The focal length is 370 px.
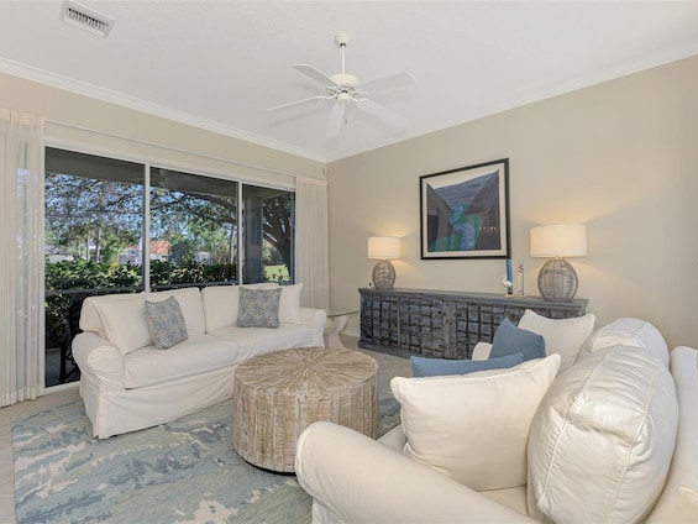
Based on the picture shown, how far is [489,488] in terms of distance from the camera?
3.65ft

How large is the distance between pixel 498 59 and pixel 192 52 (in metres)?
2.47

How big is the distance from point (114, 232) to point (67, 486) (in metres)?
2.49

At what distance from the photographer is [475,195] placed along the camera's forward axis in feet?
13.6

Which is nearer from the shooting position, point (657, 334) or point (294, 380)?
point (657, 334)

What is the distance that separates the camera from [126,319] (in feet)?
9.33

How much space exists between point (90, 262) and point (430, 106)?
149 inches

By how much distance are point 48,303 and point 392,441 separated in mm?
3502

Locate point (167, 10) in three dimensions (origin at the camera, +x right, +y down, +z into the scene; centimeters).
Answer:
(-120, -166, 242)

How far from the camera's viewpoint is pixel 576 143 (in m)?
3.45

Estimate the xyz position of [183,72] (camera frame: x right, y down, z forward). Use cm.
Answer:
(-144, -165, 320)

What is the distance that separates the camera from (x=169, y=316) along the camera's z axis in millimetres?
2993

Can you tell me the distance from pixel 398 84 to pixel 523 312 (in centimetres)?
224

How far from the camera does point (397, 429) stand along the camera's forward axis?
1477mm

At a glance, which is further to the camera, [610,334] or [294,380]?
[294,380]

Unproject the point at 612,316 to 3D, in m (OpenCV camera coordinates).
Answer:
(2.33, 0.49, 3.29)

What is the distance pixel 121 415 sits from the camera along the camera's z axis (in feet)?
7.99

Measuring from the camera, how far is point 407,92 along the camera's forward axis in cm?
358

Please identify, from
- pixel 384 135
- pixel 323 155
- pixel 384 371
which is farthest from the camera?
pixel 323 155

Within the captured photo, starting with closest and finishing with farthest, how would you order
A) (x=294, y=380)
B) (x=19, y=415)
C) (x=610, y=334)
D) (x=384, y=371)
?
(x=610, y=334) → (x=294, y=380) → (x=19, y=415) → (x=384, y=371)

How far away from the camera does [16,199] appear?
3.05 meters

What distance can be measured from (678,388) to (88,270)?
430cm

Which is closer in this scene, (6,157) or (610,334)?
(610,334)
